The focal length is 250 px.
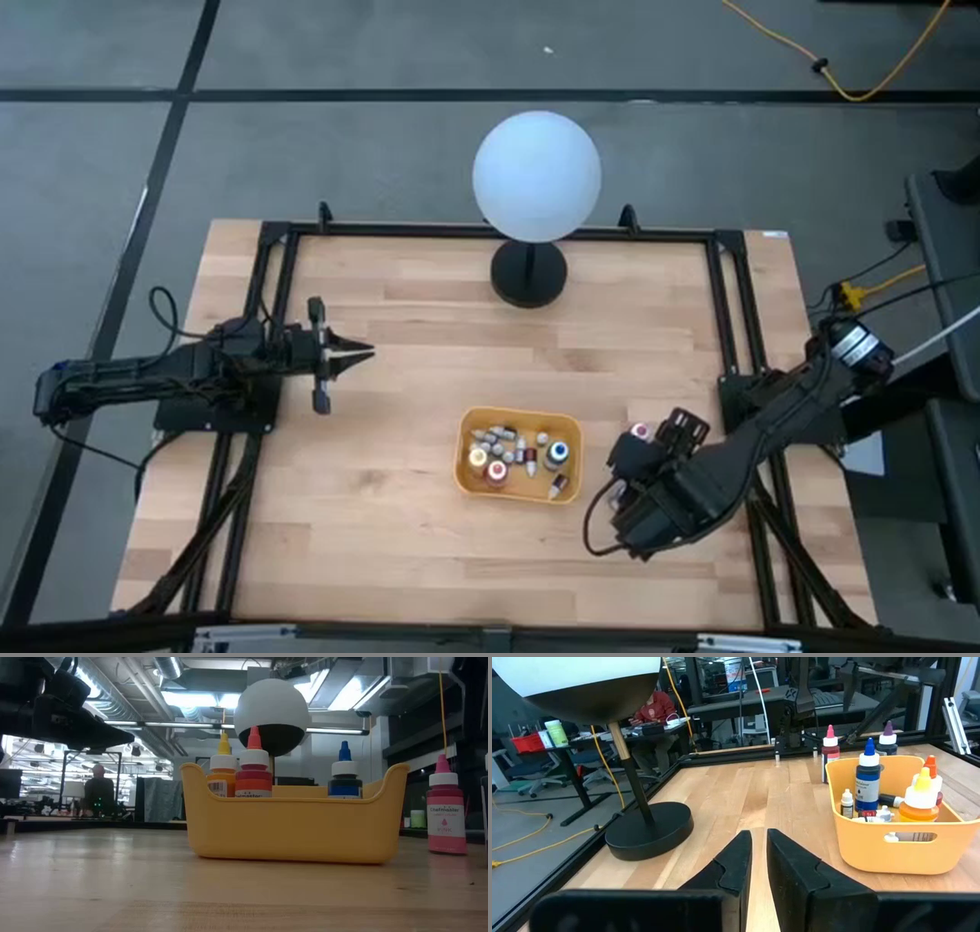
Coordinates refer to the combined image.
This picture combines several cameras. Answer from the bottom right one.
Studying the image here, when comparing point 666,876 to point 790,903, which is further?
point 666,876

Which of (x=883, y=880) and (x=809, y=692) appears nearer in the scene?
(x=883, y=880)

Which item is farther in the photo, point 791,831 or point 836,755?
point 836,755

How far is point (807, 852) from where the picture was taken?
81 mm

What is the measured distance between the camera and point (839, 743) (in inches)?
27.88

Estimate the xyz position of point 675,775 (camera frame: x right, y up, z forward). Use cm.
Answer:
(-19.0, 6.6, 74.7)

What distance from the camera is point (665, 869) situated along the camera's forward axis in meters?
0.358

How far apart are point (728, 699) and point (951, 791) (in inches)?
36.97

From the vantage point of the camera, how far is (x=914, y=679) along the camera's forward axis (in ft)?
1.325

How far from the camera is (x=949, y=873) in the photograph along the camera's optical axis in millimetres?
278

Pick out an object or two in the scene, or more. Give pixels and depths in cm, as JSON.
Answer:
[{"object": "yellow bin", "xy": [895, 834], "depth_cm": 26.1}]

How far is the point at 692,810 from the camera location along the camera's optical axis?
1.704ft

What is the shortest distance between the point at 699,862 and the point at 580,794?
8.205 ft

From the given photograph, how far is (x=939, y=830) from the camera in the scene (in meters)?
0.241

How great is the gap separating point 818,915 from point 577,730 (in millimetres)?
2513

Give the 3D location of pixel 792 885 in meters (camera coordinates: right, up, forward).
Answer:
(0.016, -0.025, 0.071)

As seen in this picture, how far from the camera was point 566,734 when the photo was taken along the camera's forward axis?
199.9cm

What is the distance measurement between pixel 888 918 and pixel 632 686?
1.074 ft
